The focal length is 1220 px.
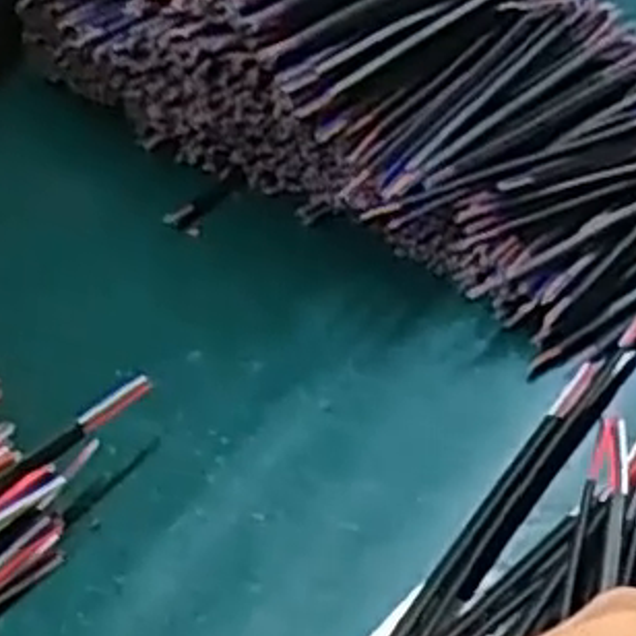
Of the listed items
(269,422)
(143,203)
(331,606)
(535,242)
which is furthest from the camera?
(143,203)

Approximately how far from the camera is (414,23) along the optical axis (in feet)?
1.414

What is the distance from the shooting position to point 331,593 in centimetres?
31.7

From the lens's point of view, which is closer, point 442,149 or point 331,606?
point 331,606

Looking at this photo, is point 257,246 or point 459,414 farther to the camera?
point 257,246

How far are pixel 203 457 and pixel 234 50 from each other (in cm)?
13.7

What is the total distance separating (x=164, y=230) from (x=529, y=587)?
0.652 ft

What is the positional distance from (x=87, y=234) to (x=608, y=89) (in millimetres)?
199

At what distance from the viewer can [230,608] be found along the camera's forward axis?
31.1 centimetres

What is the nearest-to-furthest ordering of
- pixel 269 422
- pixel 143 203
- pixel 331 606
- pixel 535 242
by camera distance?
1. pixel 331 606
2. pixel 269 422
3. pixel 535 242
4. pixel 143 203

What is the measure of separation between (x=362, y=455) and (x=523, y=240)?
0.099m

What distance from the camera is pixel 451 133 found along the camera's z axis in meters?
0.426

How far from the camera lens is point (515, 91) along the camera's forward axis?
0.446 metres

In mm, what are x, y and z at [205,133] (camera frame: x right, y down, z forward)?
(-41, -66, 447)

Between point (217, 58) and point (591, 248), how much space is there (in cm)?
14.0

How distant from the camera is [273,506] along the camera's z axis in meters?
0.338

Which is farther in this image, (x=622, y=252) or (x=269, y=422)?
(x=622, y=252)

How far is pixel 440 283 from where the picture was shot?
0.424 metres

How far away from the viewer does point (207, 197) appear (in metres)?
0.460

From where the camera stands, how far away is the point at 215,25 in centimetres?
40.6

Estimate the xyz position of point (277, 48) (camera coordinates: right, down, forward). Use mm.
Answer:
(-13, -86, 399)

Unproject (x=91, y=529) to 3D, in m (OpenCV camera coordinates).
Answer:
(-0.062, 0.058, 0.329)
